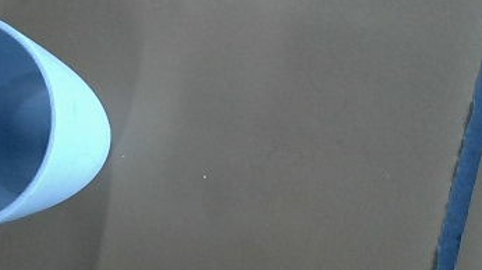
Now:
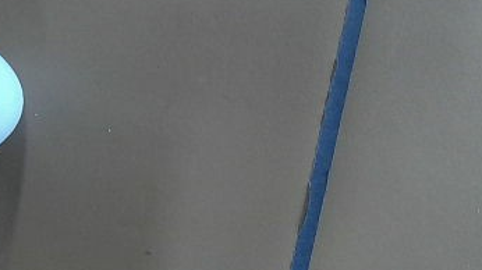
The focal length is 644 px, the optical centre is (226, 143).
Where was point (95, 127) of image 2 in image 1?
[188, 172]
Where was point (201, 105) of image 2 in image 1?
[311, 150]
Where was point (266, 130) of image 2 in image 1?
[387, 182]
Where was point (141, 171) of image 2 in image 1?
[238, 225]
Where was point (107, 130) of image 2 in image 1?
[202, 176]
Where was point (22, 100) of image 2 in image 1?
[110, 139]
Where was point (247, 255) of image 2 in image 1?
out of view
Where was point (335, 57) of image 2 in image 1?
[470, 100]
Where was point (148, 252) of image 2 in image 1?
out of view
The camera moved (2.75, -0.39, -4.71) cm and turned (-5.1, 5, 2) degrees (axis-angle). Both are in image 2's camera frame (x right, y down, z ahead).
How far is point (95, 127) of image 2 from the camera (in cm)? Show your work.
In image 1: (188, 172)
Lens distortion: small
Corrected for the turn = (188, 172) rotated by (5.1, -5, -2) degrees = (131, 117)
Shift in x = 131 − 95 = 36 px
Pixels from centre = 131 − 226 = -95 px
Depth = (focal length × move right − pixels from centre × move ahead) / shift = (644 × 2.75 − (-95) × (-4.71)) / 36 = (1771 − 447.45) / 36 = 1323.55 / 36 = 36.8 cm
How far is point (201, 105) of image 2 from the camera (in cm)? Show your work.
In image 1: (311, 150)
Lens distortion: small
Corrected for the turn = (311, 150) rotated by (5.1, -5, -2) degrees = (254, 91)
Shift in x = 254 − 201 = 53 px
Pixels from centre = 254 − 226 = 28 px
Depth = (focal length × move right − pixels from centre × move ahead) / shift = (644 × 2.75 − 28 × (-4.71)) / 53 = (1771 − (-131.88)) / 53 = 1902.88 / 53 = 35.9 cm
